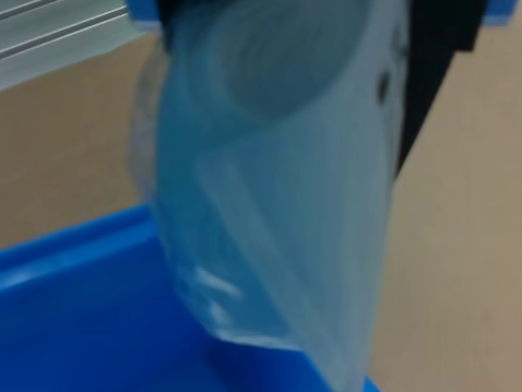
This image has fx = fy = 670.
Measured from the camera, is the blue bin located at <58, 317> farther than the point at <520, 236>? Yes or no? no
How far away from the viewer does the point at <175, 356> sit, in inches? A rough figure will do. 13 inches
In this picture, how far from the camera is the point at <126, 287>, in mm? 269 millimeters
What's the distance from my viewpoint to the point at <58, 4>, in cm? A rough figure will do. 52 centimeters
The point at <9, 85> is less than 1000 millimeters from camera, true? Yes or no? yes
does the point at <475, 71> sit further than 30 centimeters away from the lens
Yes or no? yes
